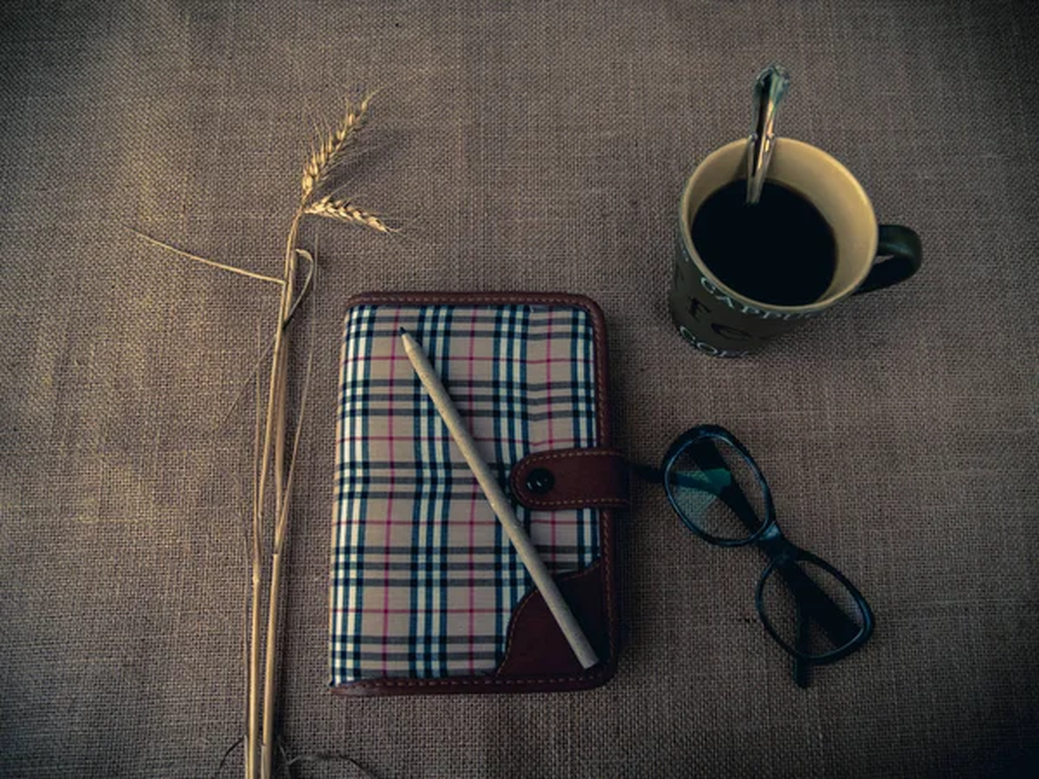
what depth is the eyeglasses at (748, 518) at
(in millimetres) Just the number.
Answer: 419
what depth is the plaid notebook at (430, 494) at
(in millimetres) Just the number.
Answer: 392
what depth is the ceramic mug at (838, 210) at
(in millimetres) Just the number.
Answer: 362
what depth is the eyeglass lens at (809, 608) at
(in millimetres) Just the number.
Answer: 409
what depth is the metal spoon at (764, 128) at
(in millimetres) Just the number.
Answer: 340
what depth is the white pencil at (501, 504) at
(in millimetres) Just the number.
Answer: 385
